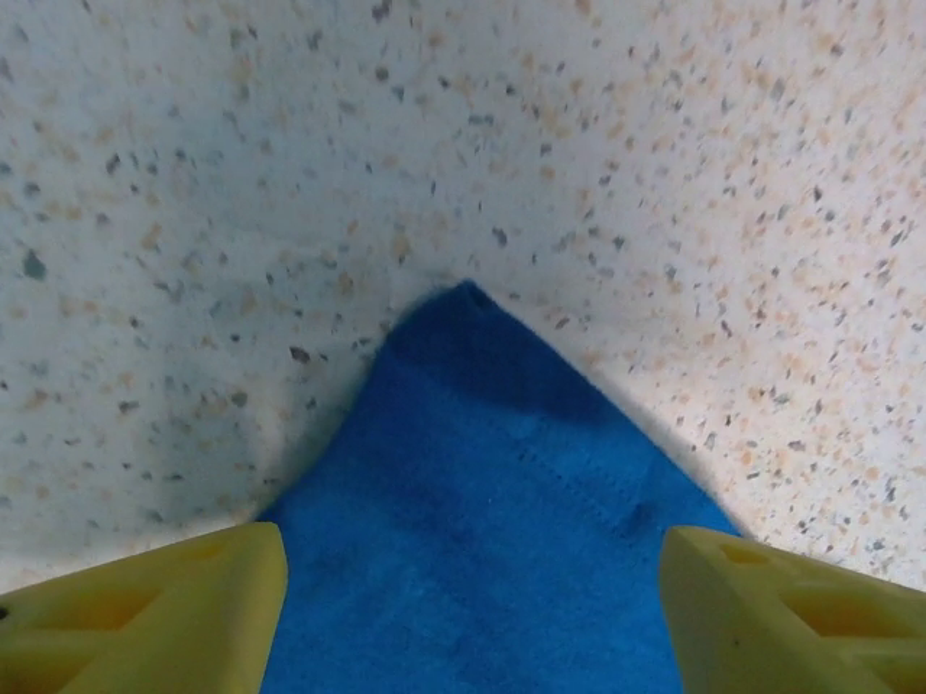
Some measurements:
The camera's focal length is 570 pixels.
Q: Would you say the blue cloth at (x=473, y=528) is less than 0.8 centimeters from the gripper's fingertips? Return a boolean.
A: False
